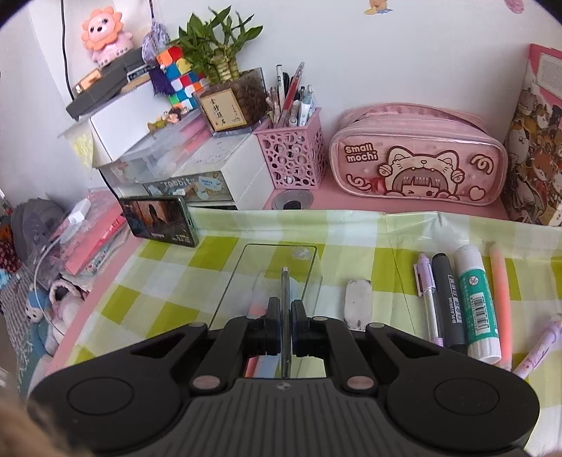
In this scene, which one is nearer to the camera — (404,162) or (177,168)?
(404,162)

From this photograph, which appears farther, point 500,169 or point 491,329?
point 500,169

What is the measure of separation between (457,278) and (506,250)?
0.256ft

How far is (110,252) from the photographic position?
521mm

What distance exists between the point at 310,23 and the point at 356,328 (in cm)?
34.3

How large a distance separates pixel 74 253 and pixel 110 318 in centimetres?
30.8

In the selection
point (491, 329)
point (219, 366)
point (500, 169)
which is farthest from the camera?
point (500, 169)

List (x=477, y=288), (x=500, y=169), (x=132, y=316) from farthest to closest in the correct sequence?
(x=132, y=316)
(x=500, y=169)
(x=477, y=288)

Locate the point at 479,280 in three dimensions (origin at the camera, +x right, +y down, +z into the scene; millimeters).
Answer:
(165, 30, 173)

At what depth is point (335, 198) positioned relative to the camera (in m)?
0.33

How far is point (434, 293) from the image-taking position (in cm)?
20.0

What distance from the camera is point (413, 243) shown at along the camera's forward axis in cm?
25.0

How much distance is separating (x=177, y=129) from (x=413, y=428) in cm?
34.2

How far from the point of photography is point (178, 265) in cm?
32.2

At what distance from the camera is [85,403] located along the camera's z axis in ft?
0.13

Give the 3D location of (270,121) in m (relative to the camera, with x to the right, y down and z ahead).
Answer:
(-0.017, -0.165, 0.325)

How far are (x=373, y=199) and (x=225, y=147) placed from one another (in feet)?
0.64

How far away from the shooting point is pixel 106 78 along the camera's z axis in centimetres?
23.1

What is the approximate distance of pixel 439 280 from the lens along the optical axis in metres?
0.20

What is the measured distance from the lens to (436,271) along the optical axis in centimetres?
21.0

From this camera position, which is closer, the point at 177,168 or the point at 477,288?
the point at 477,288

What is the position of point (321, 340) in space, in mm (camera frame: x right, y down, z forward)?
(14, 36, 92)

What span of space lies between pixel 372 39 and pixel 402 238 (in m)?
0.24
